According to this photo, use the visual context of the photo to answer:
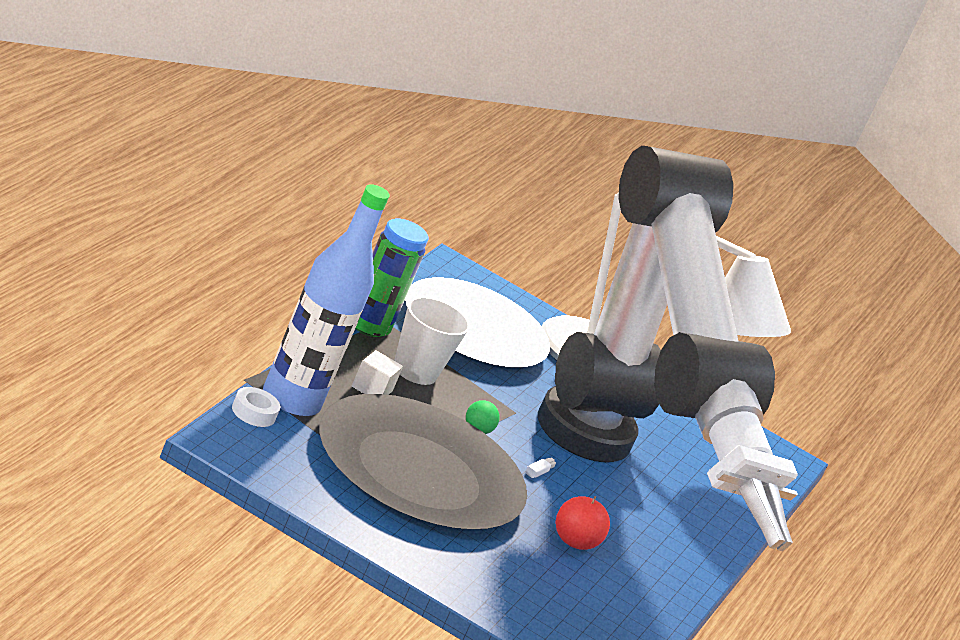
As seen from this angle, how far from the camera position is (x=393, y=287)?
12.151ft

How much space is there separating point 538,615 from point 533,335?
0.634 metres

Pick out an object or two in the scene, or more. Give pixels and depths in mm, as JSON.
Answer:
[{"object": "block", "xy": [377, 374], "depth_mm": 3595}, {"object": "ball", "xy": [483, 416], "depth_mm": 3609}]

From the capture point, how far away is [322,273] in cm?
343.0

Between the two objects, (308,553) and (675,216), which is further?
(308,553)

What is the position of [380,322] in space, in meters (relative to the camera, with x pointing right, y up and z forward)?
(-0.128, -0.003, 3.729)

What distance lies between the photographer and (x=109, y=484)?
4.938m

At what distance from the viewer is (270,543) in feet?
16.306

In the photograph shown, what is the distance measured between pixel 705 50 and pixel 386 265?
11.668 ft

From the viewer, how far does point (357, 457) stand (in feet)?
11.378

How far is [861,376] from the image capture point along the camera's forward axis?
21.023ft

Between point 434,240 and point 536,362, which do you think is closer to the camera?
point 536,362

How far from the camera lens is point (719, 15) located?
7.083 meters

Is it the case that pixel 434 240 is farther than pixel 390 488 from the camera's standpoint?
Yes

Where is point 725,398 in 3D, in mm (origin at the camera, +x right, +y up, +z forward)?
(287, -92, 3390)

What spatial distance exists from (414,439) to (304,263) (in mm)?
2351

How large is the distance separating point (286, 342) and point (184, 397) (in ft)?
5.942

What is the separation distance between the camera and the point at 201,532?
4.920m
